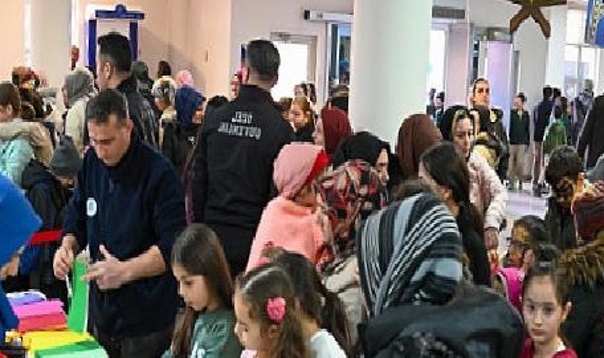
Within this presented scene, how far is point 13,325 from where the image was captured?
7.98 feet

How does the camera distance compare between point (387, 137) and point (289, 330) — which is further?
point (387, 137)

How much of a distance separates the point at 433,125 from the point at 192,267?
5.66 feet

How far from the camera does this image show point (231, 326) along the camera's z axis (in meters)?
3.10

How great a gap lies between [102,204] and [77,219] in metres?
0.28

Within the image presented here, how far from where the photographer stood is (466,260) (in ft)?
10.2

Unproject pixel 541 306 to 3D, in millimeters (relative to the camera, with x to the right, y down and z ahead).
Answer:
(769, 411, 3025)

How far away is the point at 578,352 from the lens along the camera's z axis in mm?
3381

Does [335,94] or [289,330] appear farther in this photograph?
[335,94]

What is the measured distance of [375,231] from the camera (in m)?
2.14

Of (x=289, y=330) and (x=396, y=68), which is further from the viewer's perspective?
(x=396, y=68)

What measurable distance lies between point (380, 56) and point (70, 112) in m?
2.09

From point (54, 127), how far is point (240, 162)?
10.5 feet

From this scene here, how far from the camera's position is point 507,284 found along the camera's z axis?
401cm

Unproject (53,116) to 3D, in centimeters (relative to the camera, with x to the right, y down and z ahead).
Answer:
(-220, -56, 841)

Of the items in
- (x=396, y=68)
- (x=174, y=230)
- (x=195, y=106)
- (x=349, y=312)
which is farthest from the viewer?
(x=195, y=106)

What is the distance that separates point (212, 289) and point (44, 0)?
30.9 feet

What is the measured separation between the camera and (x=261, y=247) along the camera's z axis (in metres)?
3.53

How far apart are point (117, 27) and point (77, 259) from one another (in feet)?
42.9

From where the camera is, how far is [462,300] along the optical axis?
5.97 feet

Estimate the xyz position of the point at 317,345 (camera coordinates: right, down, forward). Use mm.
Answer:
(42, 455, 2579)

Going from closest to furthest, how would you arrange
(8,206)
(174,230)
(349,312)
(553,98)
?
1. (8,206)
2. (349,312)
3. (174,230)
4. (553,98)

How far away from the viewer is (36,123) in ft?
18.6
